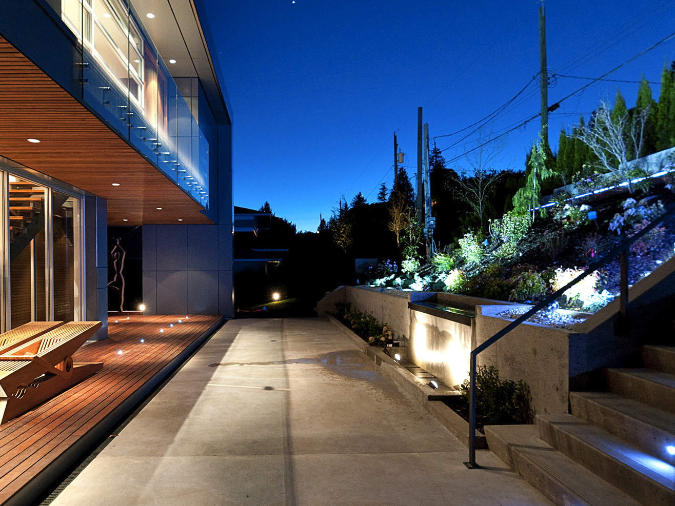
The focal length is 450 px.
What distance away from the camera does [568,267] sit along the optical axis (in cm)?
659

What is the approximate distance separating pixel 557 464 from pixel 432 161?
25855 millimetres

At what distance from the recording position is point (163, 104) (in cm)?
720

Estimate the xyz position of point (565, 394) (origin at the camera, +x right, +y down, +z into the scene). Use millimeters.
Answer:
(1732, 1091, 3664)

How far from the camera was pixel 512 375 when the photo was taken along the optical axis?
4.50 meters

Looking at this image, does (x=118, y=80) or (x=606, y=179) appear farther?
(x=606, y=179)

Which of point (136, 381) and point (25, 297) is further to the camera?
point (25, 297)

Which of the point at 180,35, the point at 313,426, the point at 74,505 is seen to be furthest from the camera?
the point at 180,35

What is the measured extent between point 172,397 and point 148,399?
0.29 metres

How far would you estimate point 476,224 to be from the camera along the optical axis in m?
14.4

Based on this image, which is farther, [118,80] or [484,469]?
[118,80]

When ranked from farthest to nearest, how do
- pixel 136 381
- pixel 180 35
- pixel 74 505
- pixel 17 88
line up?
pixel 180 35 → pixel 136 381 → pixel 17 88 → pixel 74 505

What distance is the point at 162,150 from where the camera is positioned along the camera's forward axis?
6.86 metres

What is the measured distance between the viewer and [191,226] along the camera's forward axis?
14139mm

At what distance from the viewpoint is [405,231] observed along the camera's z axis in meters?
14.9

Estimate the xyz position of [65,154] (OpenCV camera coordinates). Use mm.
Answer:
(-3521, -1281, 5565)

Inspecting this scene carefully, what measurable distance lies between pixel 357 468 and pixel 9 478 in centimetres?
251

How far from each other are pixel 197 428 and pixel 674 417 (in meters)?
3.83

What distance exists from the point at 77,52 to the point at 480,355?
16.6 feet

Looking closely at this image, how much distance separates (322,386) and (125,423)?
257cm

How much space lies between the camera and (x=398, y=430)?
4.50m

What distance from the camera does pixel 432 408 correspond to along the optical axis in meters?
4.98

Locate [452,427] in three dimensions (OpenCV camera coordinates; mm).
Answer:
(1074, 1661, 4423)
